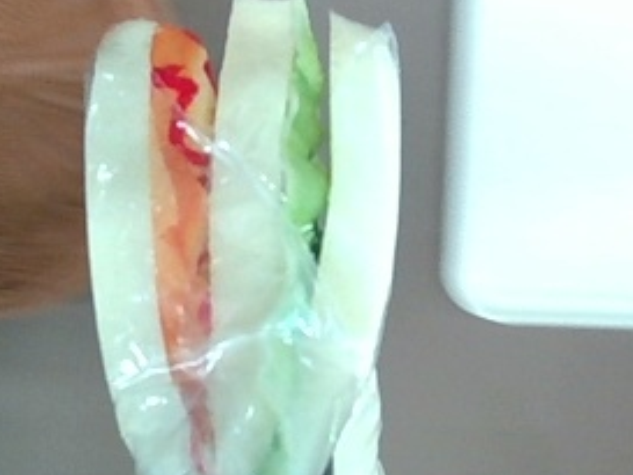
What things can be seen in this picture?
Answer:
There is a wrapped sandwich, part of a white object with a rounded corner, and something brown at the left edge, all against a grey background.
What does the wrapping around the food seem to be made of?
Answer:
It seems to be made of thin, clear plastic.
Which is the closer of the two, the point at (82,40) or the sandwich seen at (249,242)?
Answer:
the sandwich seen at (249,242)
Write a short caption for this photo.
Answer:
Wrapped sandwich with colorful fillings
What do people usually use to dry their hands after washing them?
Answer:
A towel
